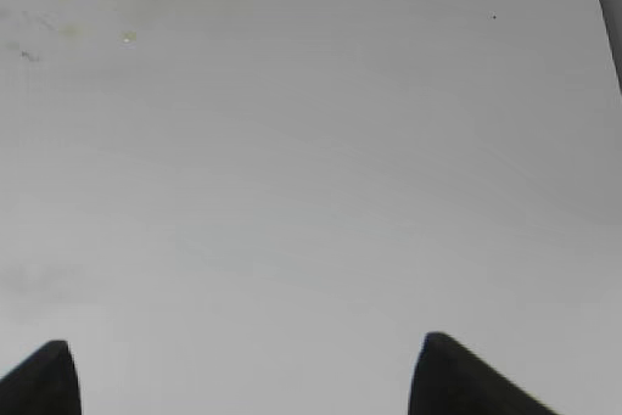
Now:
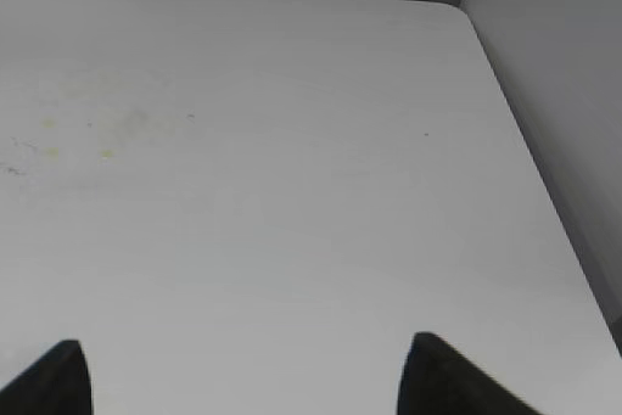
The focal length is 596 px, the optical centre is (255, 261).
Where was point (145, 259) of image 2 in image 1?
[176, 165]
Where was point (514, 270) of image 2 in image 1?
[569, 185]
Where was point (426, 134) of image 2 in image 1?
[493, 11]
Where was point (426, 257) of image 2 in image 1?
[476, 167]
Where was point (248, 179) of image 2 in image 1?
[287, 68]
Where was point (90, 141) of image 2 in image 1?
[112, 16]
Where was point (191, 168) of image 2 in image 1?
[224, 53]
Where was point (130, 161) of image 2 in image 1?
[157, 42]
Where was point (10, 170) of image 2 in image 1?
[27, 53]
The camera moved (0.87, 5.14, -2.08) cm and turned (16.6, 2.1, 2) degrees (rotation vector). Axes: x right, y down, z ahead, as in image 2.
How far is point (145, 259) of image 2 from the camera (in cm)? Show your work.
Match in image 1: (176, 165)
Lens distortion: small
Without the rotation = (176, 165) rotated by (-16.6, -2.1, -2) degrees = (154, 342)
Disparity in y = 342 − 259 = 83 px
Pixels from centre = 342 − 261 = 81 px
Depth = (focal length × move down − pixels from centre × move ahead) / disparity = (596 × 5.14 − 81 × (-2.08)) / 83 = (3063.44 − (-168.48)) / 83 = 3231.92 / 83 = 38.9 cm
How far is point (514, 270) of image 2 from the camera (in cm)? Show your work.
Match in image 1: (569, 185)
Lens distortion: small
Without the rotation = (569, 185) rotated by (-16.6, -2.1, -2) degrees = (543, 348)
Disparity in y = 348 − 270 = 78 px
Pixels from centre = 348 − 261 = 87 px
Depth = (focal length × move down − pixels from centre × move ahead) / disparity = (596 × 5.14 − 87 × (-2.08)) / 78 = (3063.44 − (-180.96)) / 78 = 3244.4 / 78 = 41.6 cm
